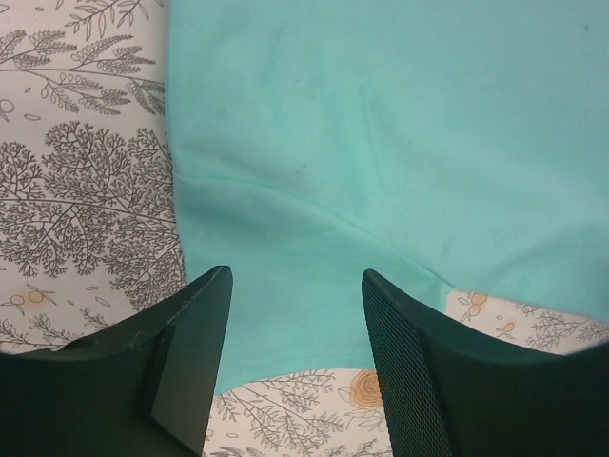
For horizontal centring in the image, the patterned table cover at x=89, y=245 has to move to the right.
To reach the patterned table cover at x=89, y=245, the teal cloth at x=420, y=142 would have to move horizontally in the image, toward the left.
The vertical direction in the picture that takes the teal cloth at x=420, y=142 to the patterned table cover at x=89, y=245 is down.
